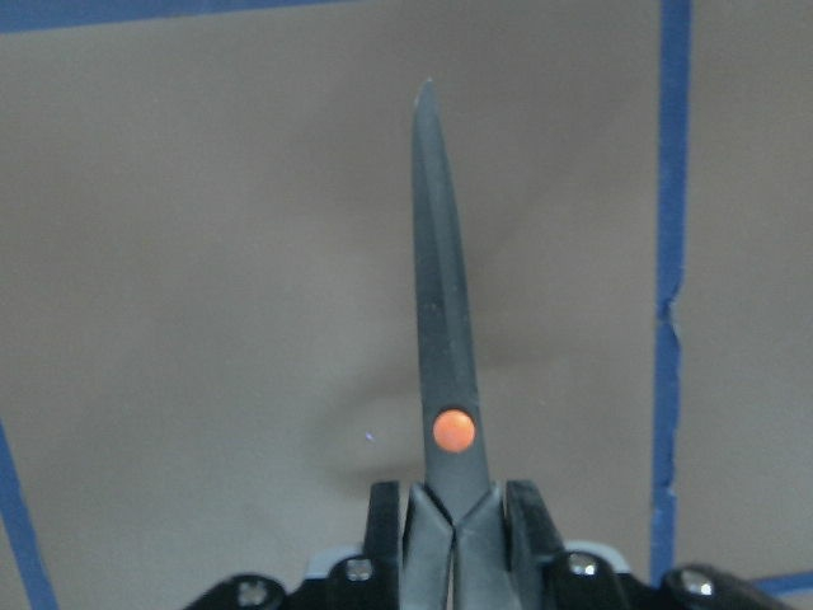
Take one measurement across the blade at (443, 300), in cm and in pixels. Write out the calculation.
True size ≈ 1.2 cm
Edge pixels: (417, 304), (467, 298)
Size in pixels = √((467 - 417)² + (304 - 298)²) = 50 px
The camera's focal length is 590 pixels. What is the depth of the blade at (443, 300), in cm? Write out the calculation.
Depth = focal length × true size / size in pixels = 590 × 1.2 / 50 = 14.2 cm
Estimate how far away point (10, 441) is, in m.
0.241
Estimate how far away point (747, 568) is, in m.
0.281
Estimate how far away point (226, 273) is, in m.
0.230
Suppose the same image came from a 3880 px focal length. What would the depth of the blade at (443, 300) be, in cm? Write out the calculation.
Depth = focal length × true size / size in pixels = 3880 × 1.2 / 50 = 93.1 cm
